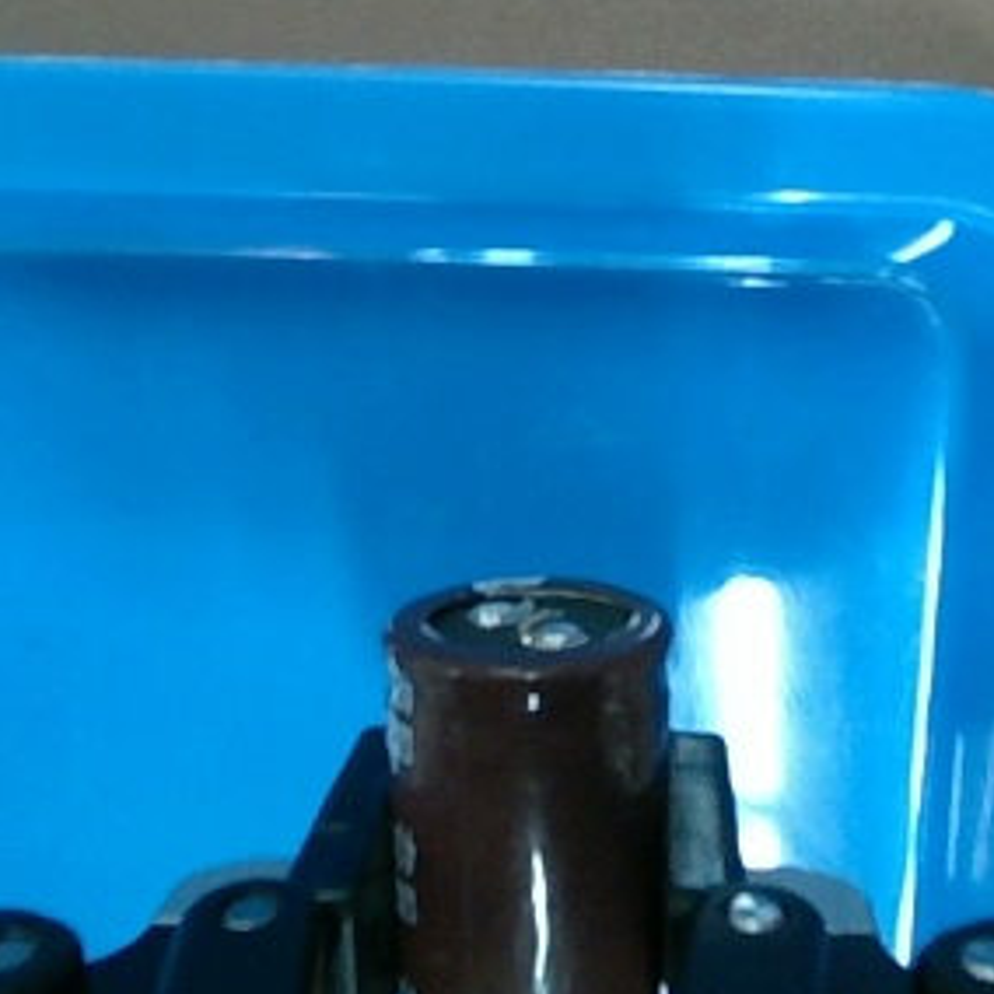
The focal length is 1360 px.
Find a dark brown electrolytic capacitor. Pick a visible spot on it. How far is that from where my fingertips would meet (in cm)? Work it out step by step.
Where the fingertips would meet: pixel (538, 856), depth: about 16.4 cm
Dark brown electrolytic capacitor: pixel (526, 838), depth: about 12.5 cm
Forward = object depth - fingertip depth = 12.5 - 16.4 = -3.9 cm
Right of the fingertips: about 0.1 cm
Down from the fingertips: about -1.6 cm
Total distance = sqrt(forward^2 + right^2 + down^2) = sqrt((-3.9)^2 + 0.1^2 + (-1.6)^2) = 4.2 cm
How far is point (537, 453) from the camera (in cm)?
18.2
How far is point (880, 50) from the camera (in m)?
0.175
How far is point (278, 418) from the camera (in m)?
0.181
